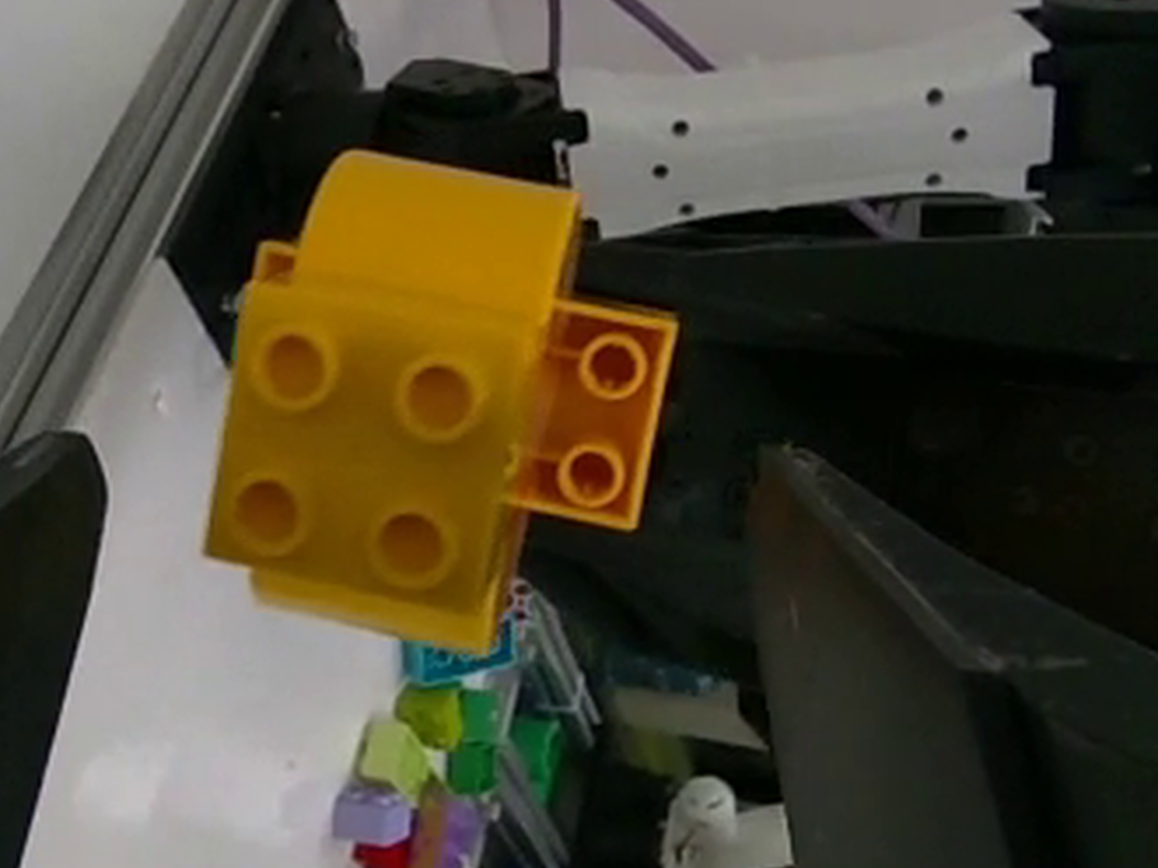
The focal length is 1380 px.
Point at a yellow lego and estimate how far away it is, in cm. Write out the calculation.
Location: (428, 400)
Opposite edges: (237, 366), (649, 446)
Span in pixels = √((649 - 237)² + (446 - 366)²) = 420 px
Physical span ≈ 5.3 cm
Depth = focal length · physical span / span in pixels = 1380 · 5.3 / 420 = 17.4 cm
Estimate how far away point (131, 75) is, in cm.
54.0
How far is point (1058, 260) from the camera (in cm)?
21.5
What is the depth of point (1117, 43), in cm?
51.2
